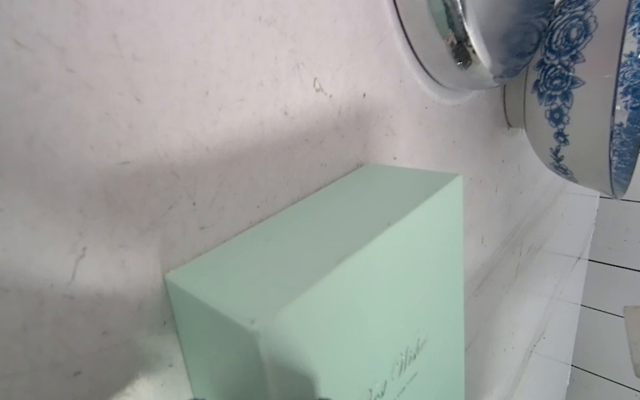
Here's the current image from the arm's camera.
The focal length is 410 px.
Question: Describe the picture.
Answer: A mint green box sits on a scuffed pale surface, with a blue floral patterned bowl and a shiny metallic object near the top right.

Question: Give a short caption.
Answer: Mint green box on a pale surface

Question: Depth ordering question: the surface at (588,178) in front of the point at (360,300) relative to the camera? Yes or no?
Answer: no

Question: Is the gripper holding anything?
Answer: No, the gripper doesn't appear to be holding anything.

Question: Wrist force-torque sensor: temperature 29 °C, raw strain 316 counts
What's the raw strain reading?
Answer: The raw strain reading is 316 counts.

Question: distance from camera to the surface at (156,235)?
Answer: 9.6 centimetres

